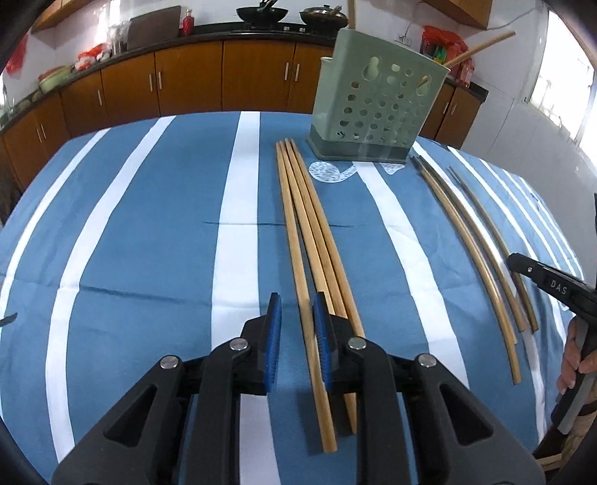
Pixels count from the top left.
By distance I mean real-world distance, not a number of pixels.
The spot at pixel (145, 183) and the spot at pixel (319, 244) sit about 0.172 meters from each other.
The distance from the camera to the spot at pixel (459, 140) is 1.486 meters.
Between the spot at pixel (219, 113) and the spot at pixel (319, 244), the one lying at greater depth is the spot at pixel (219, 113).
